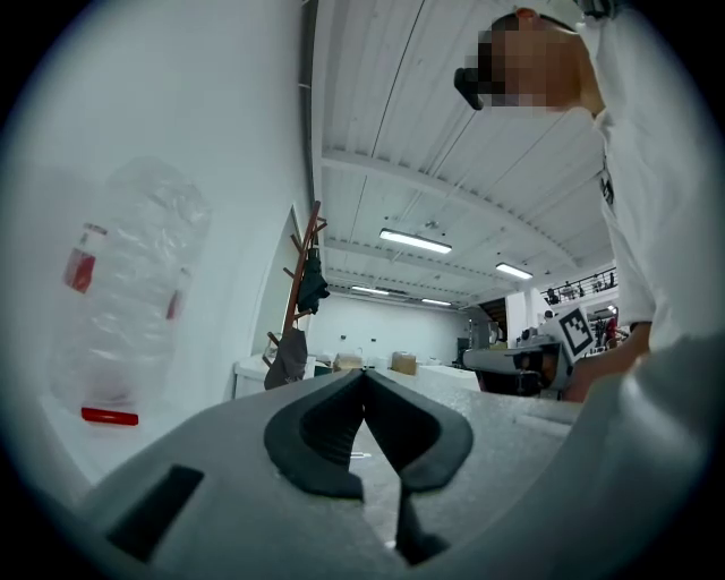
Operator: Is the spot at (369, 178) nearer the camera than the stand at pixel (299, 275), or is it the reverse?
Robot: The stand at pixel (299, 275).
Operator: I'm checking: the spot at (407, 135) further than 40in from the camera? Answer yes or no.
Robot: Yes.
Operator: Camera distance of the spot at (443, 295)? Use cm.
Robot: 512.1cm.
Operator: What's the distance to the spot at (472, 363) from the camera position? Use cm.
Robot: 16.2cm.
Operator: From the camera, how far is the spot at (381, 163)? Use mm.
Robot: 1569mm.
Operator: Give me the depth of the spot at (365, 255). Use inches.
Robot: 137.0in.
